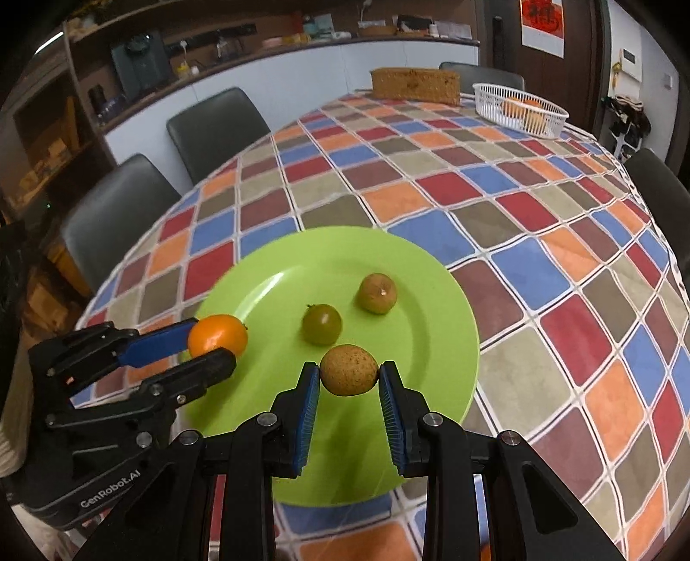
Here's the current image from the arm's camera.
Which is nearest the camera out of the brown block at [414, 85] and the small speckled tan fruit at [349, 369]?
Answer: The small speckled tan fruit.
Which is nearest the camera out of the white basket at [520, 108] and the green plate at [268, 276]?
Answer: The green plate.
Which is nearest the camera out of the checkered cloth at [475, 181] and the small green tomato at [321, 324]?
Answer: The small green tomato.
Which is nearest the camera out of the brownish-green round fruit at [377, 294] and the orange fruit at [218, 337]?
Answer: The orange fruit.
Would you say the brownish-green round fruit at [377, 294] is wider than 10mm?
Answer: Yes.
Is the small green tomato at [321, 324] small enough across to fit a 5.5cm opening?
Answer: Yes.
